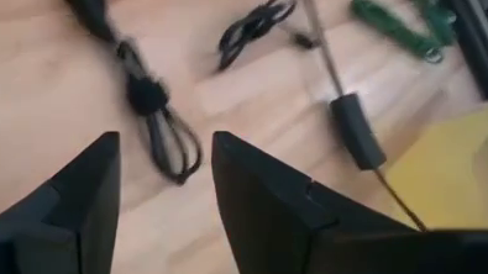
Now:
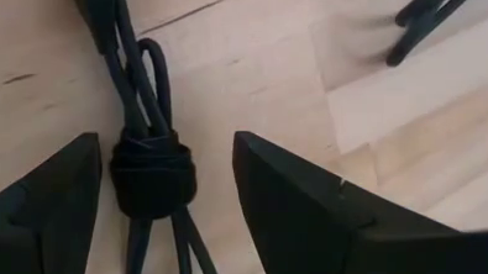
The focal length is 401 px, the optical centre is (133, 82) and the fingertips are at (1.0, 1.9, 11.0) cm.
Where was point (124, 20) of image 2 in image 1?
[113, 34]
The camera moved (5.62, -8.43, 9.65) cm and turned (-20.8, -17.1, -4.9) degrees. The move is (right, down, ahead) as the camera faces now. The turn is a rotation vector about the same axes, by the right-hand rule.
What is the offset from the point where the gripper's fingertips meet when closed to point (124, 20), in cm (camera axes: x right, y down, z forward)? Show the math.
In image 1: (113, 34)
Lens distortion: small
With the camera's turn undone = (113, 34) rotated by (20.8, 17.1, 4.9) degrees = (253, -130)
Parallax in y = -130 - 20 = -150 px
Pixels from centre = -130 - 82 = -212 px
Depth = (focal length * move down - pixels from centre * move ahead) / parallax = (401 * (-8.43) - (-212) * 9.65) / (-150) = (-3380.43 - (-2045.8)) / (-150) = -1334.63 / (-150) = 8.9 cm
Right of the camera = (x - centre x) * depth / focal length = (124 - 133) * 8.9 / 401 = -0.2 cm
Down from the camera = (y - centre y) * depth / focal length = (20 - 82) * 8.9 / 401 = -1.4 cm
From the fingertips = (right, down, depth) - fingertips = (-0.2, -1.4, 8.9) - (1.0, 1.9, 11.0) = (-1.2, -3.3, -2.1) cm
If I closed now, would that point be between the fingertips? no
